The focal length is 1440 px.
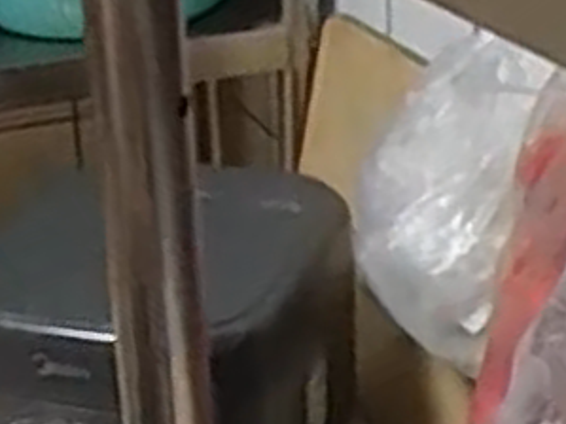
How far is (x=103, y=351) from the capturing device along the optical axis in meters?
0.889

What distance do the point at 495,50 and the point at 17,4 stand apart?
1.693 ft

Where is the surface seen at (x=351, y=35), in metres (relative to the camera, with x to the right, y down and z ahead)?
(0.058, -0.153, 1.251)

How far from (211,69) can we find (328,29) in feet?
0.395

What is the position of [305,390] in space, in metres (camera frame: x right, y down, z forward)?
(0.015, 0.122, 0.979)

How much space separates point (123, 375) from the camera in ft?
2.870

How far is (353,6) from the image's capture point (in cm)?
124.5

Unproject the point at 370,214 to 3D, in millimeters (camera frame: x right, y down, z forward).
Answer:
(58, 2, 960)

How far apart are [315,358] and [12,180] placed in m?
0.635

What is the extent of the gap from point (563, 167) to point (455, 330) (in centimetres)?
20.3

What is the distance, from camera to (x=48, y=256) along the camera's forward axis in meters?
1.090

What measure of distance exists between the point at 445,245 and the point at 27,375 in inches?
11.10

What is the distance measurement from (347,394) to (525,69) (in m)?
0.283

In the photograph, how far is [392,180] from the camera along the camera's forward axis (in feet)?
3.093

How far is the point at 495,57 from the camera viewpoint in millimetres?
937

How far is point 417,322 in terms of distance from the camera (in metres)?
0.946

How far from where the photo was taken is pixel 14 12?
1.291m

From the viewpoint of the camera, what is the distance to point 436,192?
0.930m
